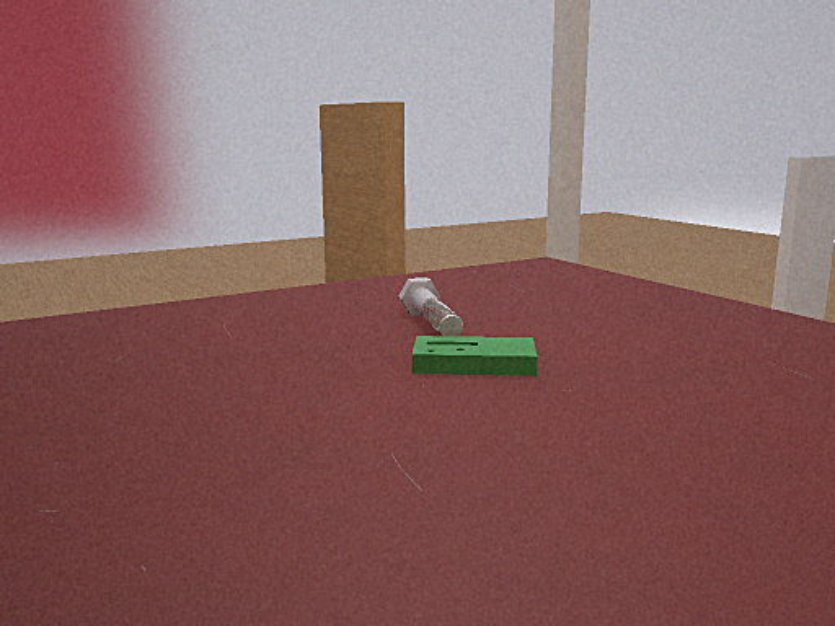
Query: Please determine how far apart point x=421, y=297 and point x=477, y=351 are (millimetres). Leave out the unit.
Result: 132
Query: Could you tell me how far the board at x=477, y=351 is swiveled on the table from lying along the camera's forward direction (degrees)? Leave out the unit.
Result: 85
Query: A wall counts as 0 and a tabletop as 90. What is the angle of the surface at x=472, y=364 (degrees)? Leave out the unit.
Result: 1
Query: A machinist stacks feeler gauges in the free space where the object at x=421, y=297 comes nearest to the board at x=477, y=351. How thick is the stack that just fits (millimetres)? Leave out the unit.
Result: 17
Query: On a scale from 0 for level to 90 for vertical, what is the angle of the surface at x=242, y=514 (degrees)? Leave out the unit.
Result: 0
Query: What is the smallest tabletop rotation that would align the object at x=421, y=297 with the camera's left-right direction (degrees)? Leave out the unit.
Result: 77
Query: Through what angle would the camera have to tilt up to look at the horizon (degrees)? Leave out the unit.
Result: 14
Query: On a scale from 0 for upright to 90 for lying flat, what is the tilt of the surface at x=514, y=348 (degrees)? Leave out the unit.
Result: 89
